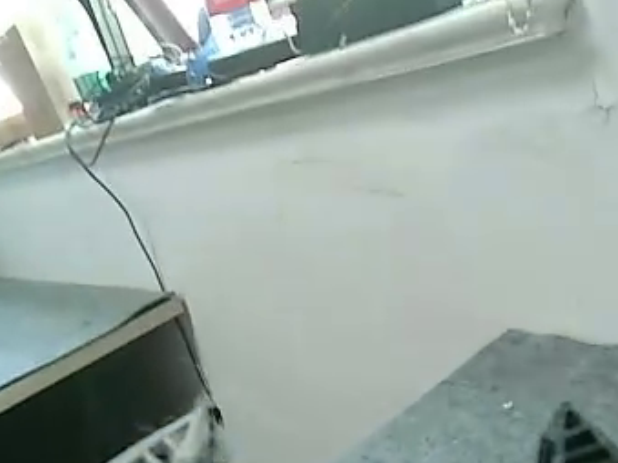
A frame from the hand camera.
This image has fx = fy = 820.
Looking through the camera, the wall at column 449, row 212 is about 788 millimetres away.
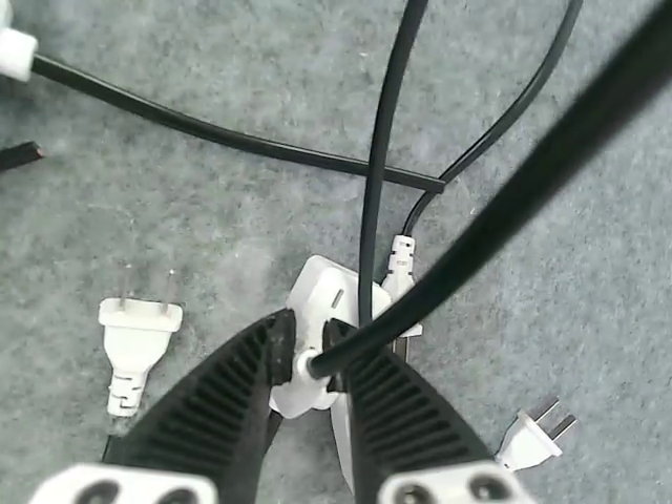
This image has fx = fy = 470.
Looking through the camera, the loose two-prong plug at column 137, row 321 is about 149 millimetres away.
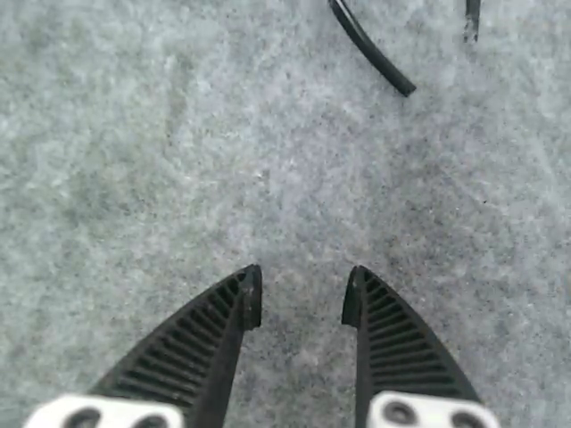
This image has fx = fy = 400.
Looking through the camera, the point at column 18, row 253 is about 118 millimetres away.
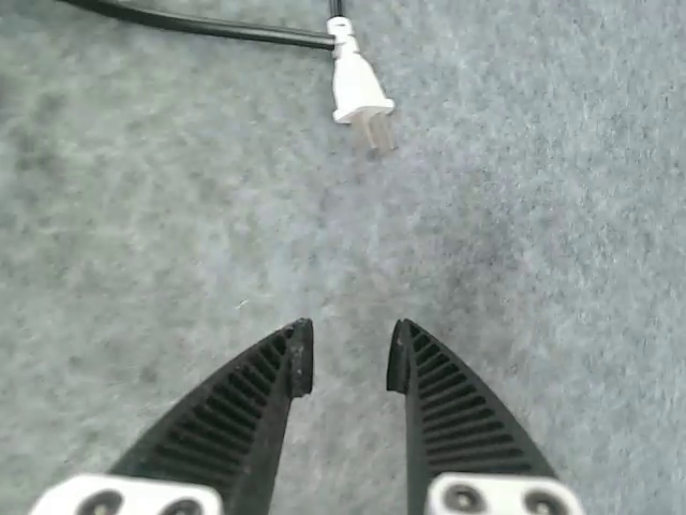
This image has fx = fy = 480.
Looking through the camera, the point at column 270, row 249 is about 191 millimetres away.
